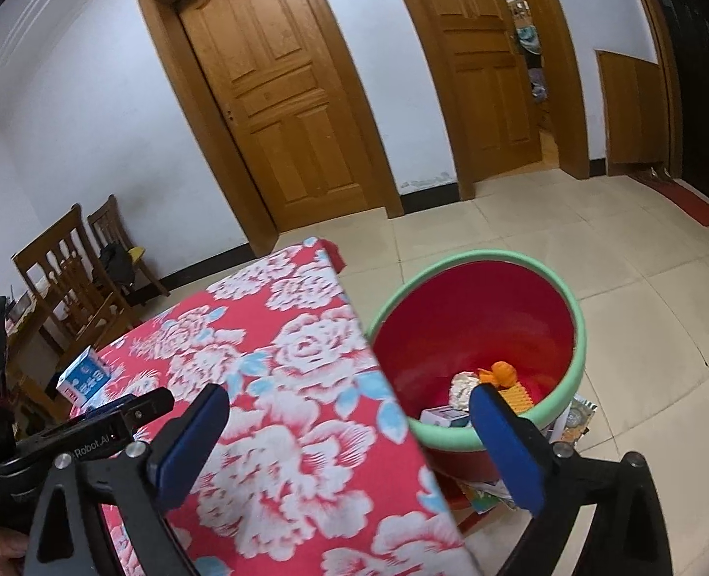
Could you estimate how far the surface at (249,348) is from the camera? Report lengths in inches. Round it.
13
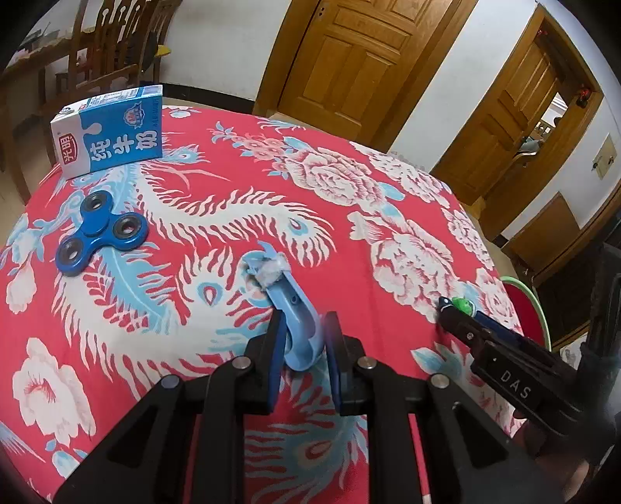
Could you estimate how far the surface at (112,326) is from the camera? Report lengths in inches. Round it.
4
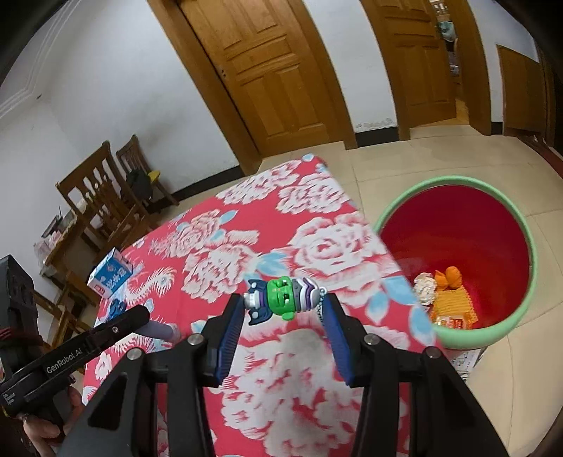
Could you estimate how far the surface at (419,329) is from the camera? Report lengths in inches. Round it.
5
